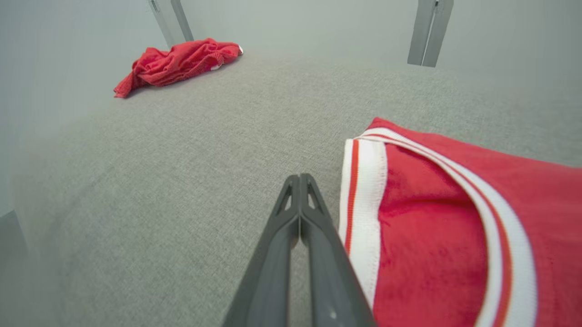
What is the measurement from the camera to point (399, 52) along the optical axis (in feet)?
1.986

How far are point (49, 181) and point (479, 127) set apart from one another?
466 millimetres

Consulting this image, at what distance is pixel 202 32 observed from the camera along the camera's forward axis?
1023 millimetres

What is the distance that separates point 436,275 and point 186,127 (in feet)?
0.891

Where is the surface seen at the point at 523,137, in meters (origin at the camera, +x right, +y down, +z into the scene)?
(0.200, -0.022, 0.186)

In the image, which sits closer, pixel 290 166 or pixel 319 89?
pixel 290 166

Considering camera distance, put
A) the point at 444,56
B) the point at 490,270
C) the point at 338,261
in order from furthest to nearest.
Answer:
the point at 444,56
the point at 490,270
the point at 338,261

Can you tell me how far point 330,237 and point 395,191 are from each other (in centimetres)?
6.4

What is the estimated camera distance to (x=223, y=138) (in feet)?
0.791

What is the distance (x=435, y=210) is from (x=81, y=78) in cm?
95.9

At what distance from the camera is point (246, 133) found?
240 mm

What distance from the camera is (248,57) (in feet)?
1.442

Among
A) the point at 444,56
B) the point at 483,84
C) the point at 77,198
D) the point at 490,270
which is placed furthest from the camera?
the point at 444,56

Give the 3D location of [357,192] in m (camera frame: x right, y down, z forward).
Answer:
(0.036, 0.016, 0.121)

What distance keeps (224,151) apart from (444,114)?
22.1cm

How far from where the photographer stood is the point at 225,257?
152 mm

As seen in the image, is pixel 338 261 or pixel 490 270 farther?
pixel 490 270

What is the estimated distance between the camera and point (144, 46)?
0.785m

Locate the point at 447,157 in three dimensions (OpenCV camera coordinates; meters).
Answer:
(0.085, -0.003, 0.120)

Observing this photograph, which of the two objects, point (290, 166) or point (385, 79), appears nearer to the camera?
point (290, 166)

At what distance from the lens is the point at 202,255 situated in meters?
0.157

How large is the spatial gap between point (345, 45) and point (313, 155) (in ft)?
2.022

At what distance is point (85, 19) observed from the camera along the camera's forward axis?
0.631 metres
